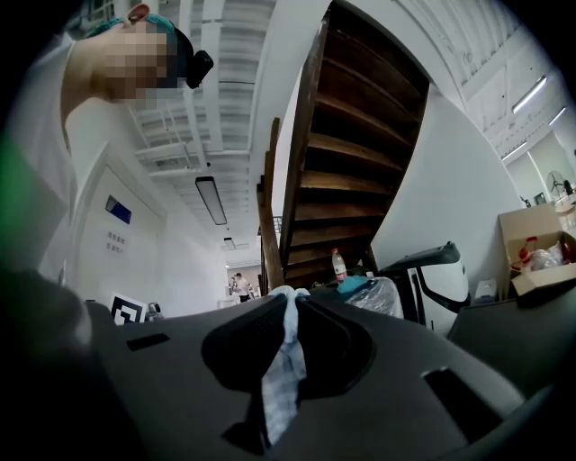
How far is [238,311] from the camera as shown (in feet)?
0.232

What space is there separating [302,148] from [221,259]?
16.253 feet

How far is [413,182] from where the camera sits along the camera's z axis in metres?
1.087

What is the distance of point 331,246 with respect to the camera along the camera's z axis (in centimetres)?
159.6

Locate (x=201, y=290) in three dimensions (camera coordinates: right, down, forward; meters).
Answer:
(-1.738, 1.182, 2.210)

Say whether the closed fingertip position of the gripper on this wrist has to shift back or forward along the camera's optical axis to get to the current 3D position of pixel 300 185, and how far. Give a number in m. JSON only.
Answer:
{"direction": "forward", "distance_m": 0.776}

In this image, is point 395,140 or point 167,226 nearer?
point 395,140

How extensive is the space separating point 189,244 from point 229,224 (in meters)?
1.233

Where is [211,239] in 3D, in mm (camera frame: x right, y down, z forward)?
(-2301, 290, 3607)

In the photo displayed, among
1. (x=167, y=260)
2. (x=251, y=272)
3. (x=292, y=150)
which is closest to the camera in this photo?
(x=292, y=150)

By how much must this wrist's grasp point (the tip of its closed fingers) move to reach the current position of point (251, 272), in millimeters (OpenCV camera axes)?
(-1824, 1940, 5846)

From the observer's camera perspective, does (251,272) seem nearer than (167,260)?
No

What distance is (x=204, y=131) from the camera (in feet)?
2.896

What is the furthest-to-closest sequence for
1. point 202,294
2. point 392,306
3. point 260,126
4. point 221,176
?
1. point 202,294
2. point 221,176
3. point 260,126
4. point 392,306

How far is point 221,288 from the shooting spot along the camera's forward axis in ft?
12.971

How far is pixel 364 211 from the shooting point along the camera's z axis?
133.3 centimetres

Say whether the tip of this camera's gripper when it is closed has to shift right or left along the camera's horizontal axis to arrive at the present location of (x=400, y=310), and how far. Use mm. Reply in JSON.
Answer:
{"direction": "right", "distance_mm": 568}

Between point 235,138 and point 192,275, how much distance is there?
7.101ft

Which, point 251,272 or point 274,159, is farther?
point 251,272

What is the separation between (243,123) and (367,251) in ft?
7.080

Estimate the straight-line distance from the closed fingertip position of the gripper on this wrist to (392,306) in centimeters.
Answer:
71.4

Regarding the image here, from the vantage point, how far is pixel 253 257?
5.952 meters

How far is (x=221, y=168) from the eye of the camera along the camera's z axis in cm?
154.9

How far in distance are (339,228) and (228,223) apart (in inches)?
104.35

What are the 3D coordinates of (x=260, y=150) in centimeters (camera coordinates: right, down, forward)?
(-29.7, -75.3, 118.7)

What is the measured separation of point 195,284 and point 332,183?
261.8cm

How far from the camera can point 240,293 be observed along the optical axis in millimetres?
4623
